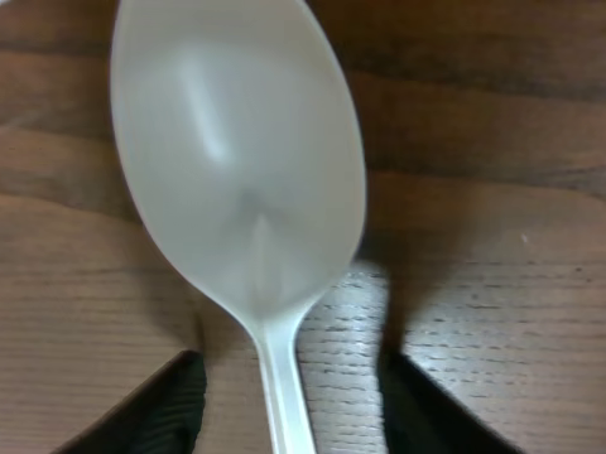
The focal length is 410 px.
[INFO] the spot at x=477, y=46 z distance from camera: 6 centimetres.
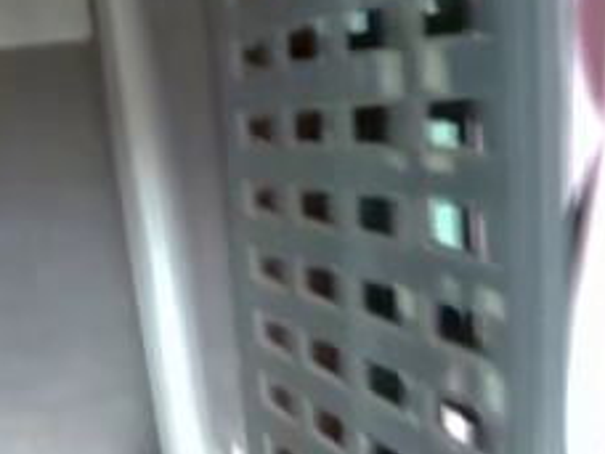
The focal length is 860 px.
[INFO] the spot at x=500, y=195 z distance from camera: 11 centimetres.
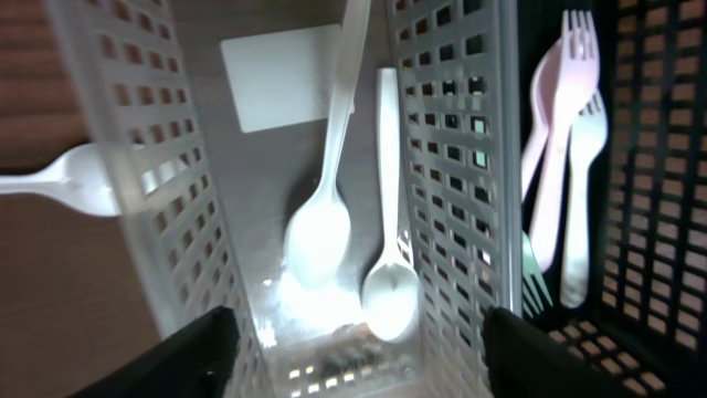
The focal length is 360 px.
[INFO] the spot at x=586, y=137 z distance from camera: 21 centimetres.
